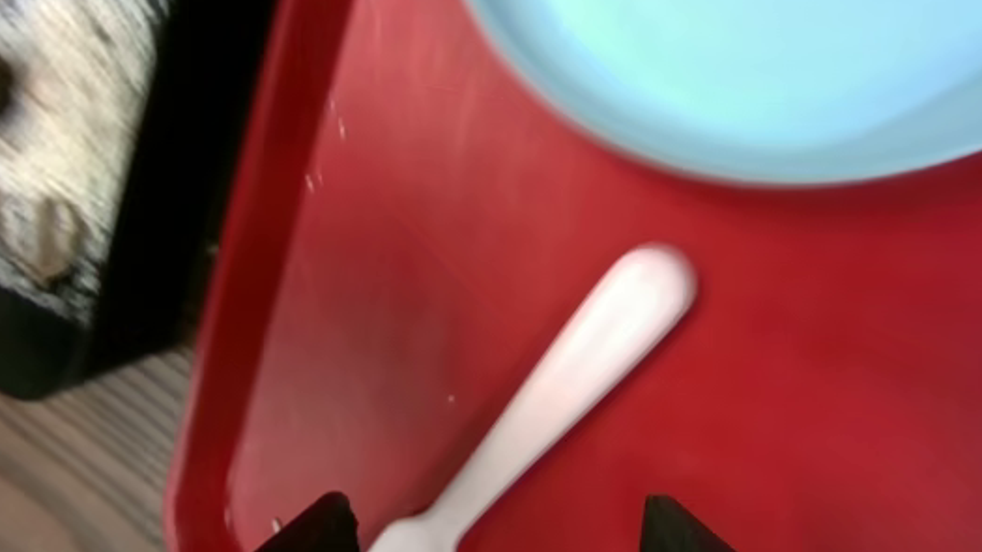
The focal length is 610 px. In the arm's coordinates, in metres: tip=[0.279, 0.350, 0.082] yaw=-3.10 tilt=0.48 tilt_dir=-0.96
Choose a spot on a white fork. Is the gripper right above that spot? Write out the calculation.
White fork: pixel (541, 405)
Spot straight below the gripper: (573, 415)
Offset right in the picture: about -0.010 m
Offset up in the picture: about 0.002 m
Picture right, in the arm's axes = (cos(yaw), sin(yaw)) = (cos(-3.10), sin(-3.10)) = (-0.999, -0.042)
Picture up, in the arm's axes = (-sin(yaw), cos(yaw)) = (0.042, -0.999)
Move = offset right * picture right + offset up * picture up = -0.010 * (-0.999, -0.042) + 0.002 * (0.042, -0.999) = (0.010, -0.002) m
New position = tip + move = (0.279, 0.350) + (0.010, -0.002) = (0.289, 0.348) m
Length of the move = sqrt(0.010^2 + (-0.002)^2) = 0.010 m
Lined up (within 0.02 m)? 0.010 < 0.02, so yes
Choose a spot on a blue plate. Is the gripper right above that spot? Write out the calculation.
Blue plate: pixel (784, 58)
Spot straight below the gripper: (573, 415)
Offset right in the picture: about 0.053 m
Offset up in the picture: about 0.096 m
Picture right, in the arm's axes = (cos(yaw), sin(yaw)) = (cos(-3.10), sin(-3.10)) = (-0.999, -0.042)
Picture up, in the arm's axes = (-sin(yaw), cos(yaw)) = (0.042, -0.999)
Move = offset right * picture right + offset up * picture up = 0.053 * (-0.999, -0.042) + 0.096 * (0.042, -0.999) = (-0.049, -0.098) m
New position = tip + move = (0.279, 0.350) + (-0.049, -0.098) = (0.230, 0.252) m
Length of the move = sqrt((-0.049)^2 + (-0.098)^2) = 0.110 m
Lined up (within 0.02 m)? 0.110 >= 0.02, so no
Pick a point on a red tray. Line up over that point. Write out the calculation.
Red tray: pixel (803, 377)
Spot straight below the gripper: (573, 415)
Offset right in the picture: about 0.060 m
Offset up in the picture: about 0.013 m
Picture right, in the arm's axes = (cos(yaw), sin(yaw)) = (cos(-3.10), sin(-3.10)) = (-0.999, -0.042)
Picture up, in the arm's axes = (-sin(yaw), cos(yaw)) = (0.042, -0.999)
Move = offset right * picture right + offset up * picture up = 0.060 * (-0.999, -0.042) + 0.013 * (0.042, -0.999) = (-0.059, -0.016) m
New position = tip + move = (0.279, 0.350) + (-0.059, -0.016) = (0.220, 0.334) m
Length of the move = sqrt((-0.059)^2 + (-0.016)^2) = 0.061 m
Already lined up (within 0.02 m)? 0.061 >= 0.02, so no
